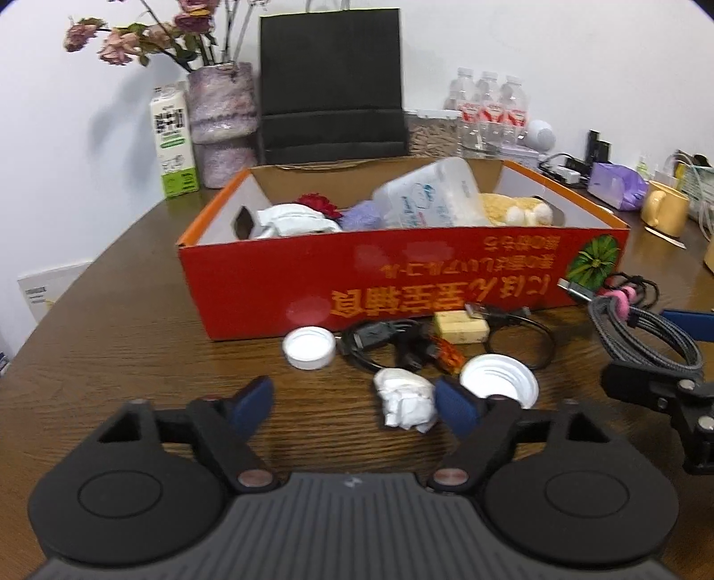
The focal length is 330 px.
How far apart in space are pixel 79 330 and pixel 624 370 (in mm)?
399

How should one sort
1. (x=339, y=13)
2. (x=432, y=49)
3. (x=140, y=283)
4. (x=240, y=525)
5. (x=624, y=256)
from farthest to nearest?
(x=432, y=49) > (x=339, y=13) > (x=624, y=256) > (x=140, y=283) > (x=240, y=525)

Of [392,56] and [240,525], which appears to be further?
[392,56]

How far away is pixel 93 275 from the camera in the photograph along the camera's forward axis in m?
0.319

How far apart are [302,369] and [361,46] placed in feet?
1.836

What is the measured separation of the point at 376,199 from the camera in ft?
0.964

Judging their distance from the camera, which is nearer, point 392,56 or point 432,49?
point 392,56

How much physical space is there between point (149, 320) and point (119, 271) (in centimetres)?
13.8

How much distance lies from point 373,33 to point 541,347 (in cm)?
56.8

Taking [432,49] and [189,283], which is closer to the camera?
[189,283]

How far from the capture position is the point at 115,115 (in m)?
0.546

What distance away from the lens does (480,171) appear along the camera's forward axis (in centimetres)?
39.1

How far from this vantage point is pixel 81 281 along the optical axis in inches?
12.15

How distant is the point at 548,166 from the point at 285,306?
30.28 inches

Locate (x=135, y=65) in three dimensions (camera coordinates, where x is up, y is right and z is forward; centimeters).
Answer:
(52.9, -49.7, 49.1)

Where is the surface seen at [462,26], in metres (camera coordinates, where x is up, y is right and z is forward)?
(0.601, 0.238, 0.523)

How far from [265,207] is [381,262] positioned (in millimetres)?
229

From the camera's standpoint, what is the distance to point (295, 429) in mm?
161

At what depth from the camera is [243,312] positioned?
0.663 ft

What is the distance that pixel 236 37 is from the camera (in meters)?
0.497

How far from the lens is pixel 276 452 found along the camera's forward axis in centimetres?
14.9

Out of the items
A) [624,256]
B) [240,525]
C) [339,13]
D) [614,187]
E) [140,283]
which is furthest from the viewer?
[614,187]

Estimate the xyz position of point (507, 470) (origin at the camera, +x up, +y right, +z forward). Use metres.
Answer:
(-0.036, 0.032, 0.057)
